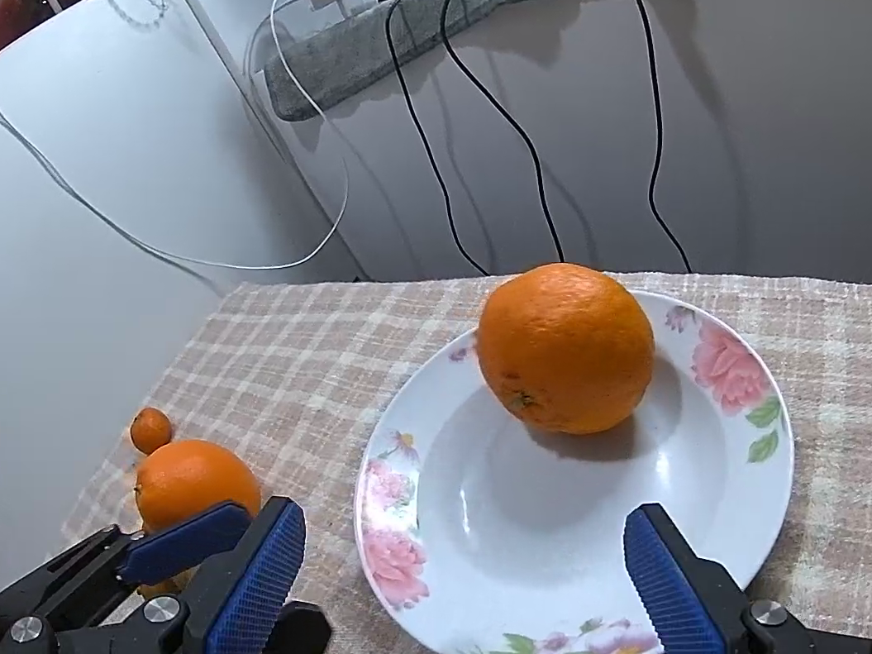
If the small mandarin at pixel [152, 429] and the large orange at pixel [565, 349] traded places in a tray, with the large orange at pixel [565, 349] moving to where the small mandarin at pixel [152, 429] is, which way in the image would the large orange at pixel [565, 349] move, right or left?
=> left
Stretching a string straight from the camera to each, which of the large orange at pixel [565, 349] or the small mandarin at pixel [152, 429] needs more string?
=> the small mandarin
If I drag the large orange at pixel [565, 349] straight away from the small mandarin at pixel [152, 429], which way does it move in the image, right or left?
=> right
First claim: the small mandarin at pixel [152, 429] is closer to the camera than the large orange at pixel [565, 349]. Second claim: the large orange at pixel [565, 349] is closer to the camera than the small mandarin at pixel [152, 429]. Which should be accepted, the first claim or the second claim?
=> the second claim
